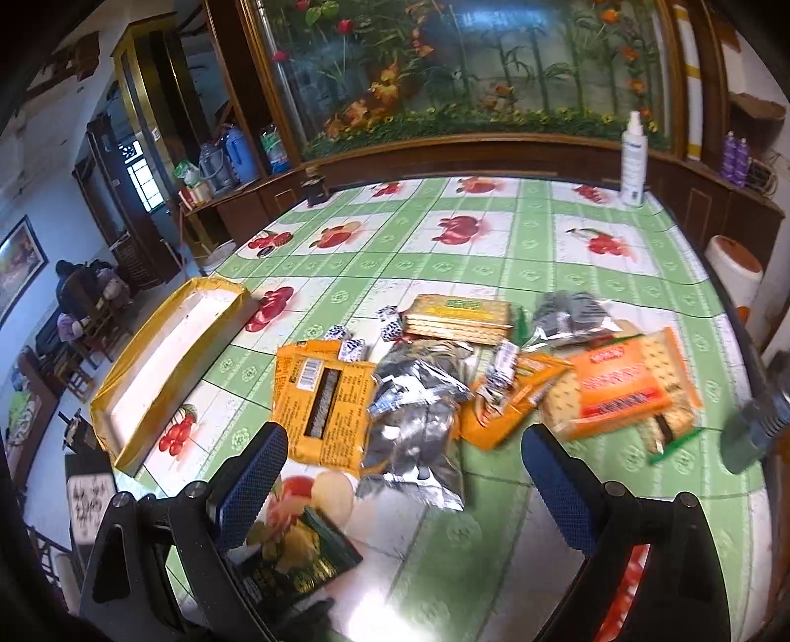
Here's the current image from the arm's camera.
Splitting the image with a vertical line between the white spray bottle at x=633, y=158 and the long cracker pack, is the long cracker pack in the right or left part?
left
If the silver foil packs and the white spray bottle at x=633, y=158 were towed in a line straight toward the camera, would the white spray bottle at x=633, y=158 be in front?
no
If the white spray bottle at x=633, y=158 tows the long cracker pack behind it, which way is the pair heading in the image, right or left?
right
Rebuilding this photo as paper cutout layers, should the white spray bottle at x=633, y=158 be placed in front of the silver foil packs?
no
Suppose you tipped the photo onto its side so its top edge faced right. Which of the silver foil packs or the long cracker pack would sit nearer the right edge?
the long cracker pack
